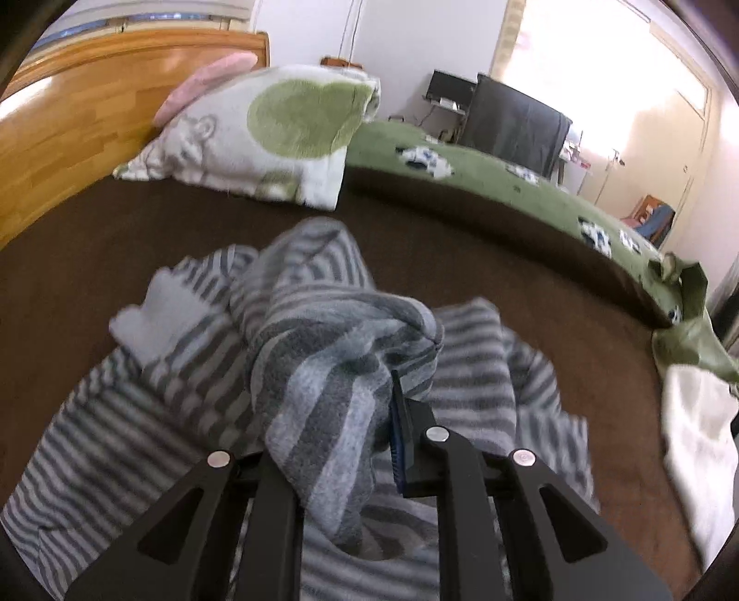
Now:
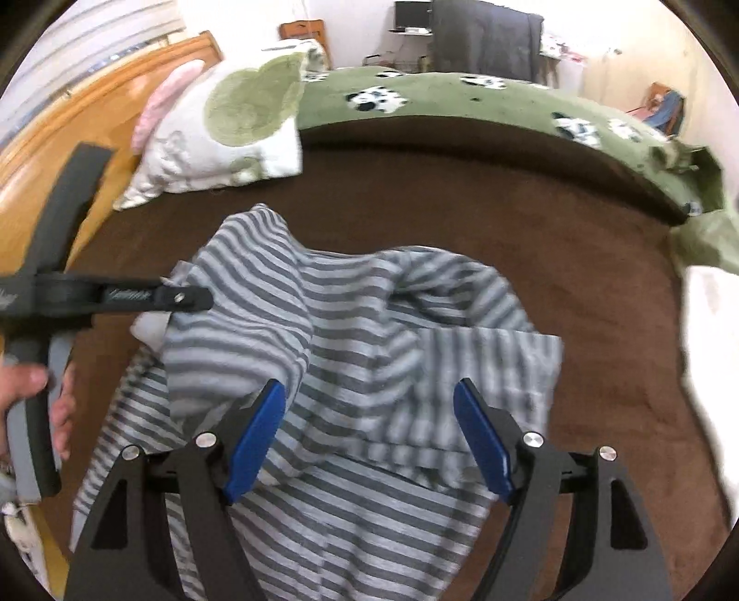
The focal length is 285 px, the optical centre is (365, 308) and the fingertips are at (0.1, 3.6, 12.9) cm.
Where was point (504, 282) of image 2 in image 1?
[552, 368]
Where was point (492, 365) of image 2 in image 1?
[550, 446]
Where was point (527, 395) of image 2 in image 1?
[575, 472]
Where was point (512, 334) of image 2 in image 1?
[560, 418]
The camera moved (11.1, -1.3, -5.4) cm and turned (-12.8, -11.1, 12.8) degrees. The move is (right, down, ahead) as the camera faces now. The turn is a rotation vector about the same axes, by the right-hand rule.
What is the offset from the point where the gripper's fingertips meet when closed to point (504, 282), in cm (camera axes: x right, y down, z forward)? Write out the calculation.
In image 1: (552, 368)
Lens distortion: too large to triangulate
Estimated depth ≈ 27.8 cm
Right of the camera ≈ 14.8 cm
Down from the camera ≈ -2.8 cm
From the fingertips = (right, down, depth) - fingertips = (14.8, -2.8, 27.8) - (0.1, 3.6, 12.9) = (14.7, -6.4, 14.9) cm
Is that point where the fingertips would close? no
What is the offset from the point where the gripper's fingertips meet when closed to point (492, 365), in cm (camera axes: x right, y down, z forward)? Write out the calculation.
In image 1: (550, 446)
Lens distortion: too large to triangulate
Estimated depth ≈ 23.8 cm
Right of the camera ≈ 11.6 cm
Down from the camera ≈ 5.2 cm
From the fingertips = (right, down, depth) - fingertips = (11.6, 5.2, 23.8) - (0.1, 3.6, 12.9) = (11.5, 1.6, 10.9) cm
Is that point where the fingertips would close? no
